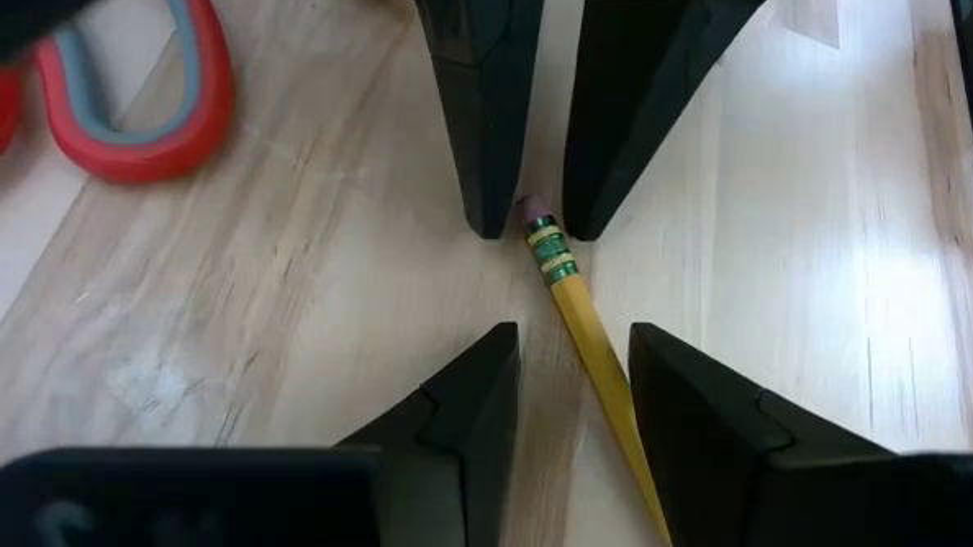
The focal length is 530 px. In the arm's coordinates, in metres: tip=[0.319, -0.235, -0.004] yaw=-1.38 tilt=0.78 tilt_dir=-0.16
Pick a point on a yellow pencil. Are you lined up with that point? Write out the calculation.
Yellow pencil: pixel (577, 316)
Where the gripper would land if it went straight down: (567, 355)
Error right in the picture ≈ 0.001 m
Error up in the picture ≈ 0.008 m
Picture right, in the arm's axes = (cos(yaw), sin(yaw)) = (cos(-1.38), sin(-1.38)) = (0.190, -0.982)
Picture up, in the arm's axes = (-sin(yaw), cos(yaw)) = (0.982, 0.190)
Move = error right * picture right + error up * picture up = 0.001 * (0.190, -0.982) + 0.008 * (0.982, 0.190) = (0.008, 0.001) m
Goal = tip + move = (0.319, -0.235) + (0.008, 0.001) = (0.327, -0.234) m
Length of the move = sqrt(0.008^2 + 0.001^2) = 0.008 m
Lined up (within 0.02 m)? 0.008 < 0.02, so yes
